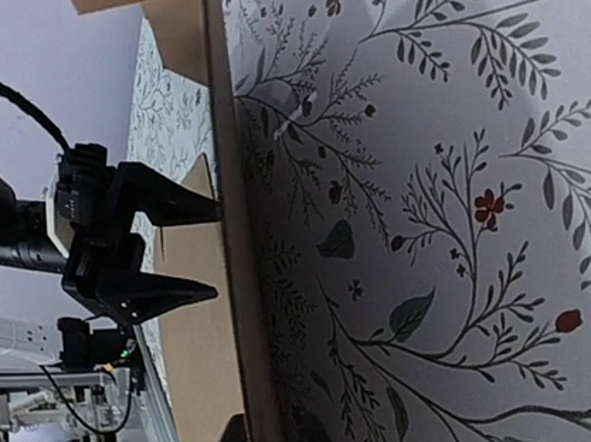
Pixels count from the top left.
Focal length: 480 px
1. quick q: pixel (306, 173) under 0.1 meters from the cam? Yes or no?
No.
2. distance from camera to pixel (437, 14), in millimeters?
Approx. 173 millimeters.
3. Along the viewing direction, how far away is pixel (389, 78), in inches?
Approx. 7.9 inches.
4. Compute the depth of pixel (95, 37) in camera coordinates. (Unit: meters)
Approx. 0.752 meters.
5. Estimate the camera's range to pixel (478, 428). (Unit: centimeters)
Approx. 15.9 centimeters.
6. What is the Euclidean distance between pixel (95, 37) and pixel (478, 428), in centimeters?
Approx. 82.5 centimeters.
